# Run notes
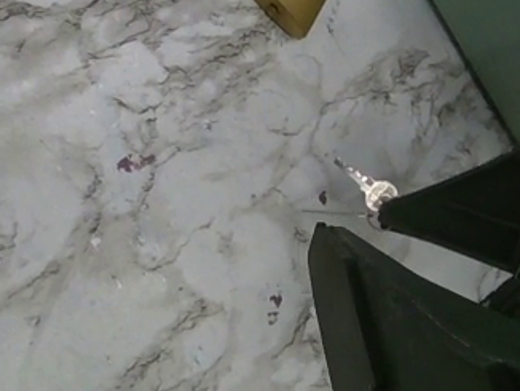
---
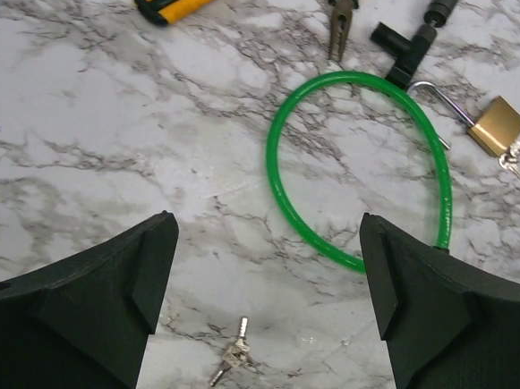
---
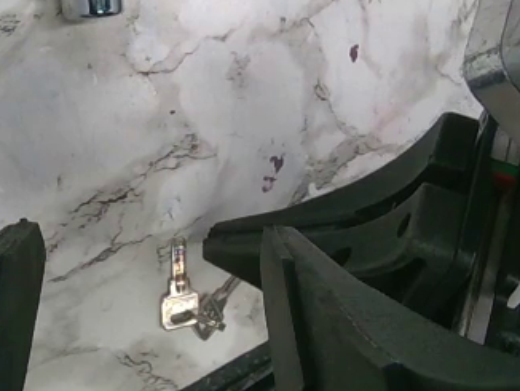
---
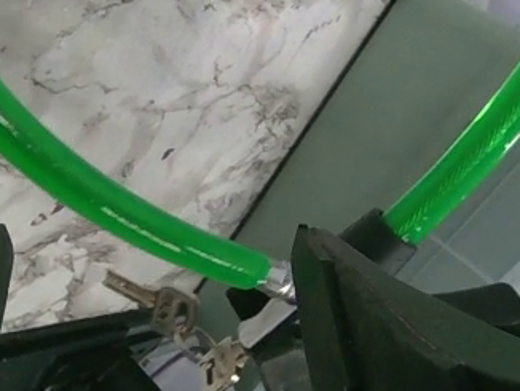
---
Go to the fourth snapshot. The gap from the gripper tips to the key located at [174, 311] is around 0.070 meters.
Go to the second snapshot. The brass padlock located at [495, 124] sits 0.344 meters from the gripper's fingertips.
